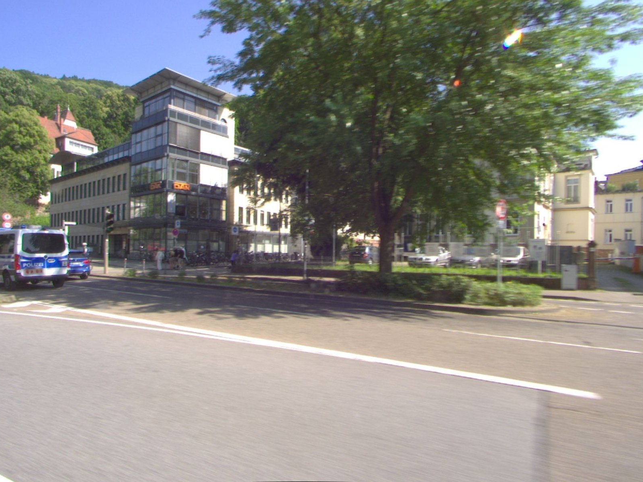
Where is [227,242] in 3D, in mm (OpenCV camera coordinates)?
(-10819, 148, 44893)

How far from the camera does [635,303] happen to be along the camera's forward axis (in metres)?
15.4

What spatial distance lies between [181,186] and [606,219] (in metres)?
55.0

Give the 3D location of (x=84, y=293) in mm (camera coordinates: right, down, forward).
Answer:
(-8348, 1784, 13398)

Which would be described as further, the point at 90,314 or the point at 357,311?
the point at 357,311

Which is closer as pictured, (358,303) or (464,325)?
(464,325)

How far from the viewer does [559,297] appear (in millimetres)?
16358

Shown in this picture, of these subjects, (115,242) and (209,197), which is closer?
(209,197)

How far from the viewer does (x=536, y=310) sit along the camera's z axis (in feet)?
36.5

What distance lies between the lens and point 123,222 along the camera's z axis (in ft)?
132

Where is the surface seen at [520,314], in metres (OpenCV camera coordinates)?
(5.28, 1.89, 10.80)

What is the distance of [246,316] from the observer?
31.0ft

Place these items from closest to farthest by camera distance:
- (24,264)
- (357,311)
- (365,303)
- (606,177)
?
(357,311) → (365,303) → (24,264) → (606,177)

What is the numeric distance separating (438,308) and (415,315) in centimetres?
146

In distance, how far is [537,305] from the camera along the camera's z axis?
38.8 feet

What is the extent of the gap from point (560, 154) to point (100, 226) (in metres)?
50.0

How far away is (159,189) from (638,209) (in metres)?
59.0

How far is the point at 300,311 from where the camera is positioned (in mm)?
10406

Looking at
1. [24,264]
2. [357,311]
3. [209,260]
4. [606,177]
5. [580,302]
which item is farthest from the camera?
[606,177]

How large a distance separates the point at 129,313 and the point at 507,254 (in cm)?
1740

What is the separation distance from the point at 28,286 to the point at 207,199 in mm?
26501

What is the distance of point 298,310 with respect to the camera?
35.0ft

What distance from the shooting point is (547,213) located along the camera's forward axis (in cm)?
4233
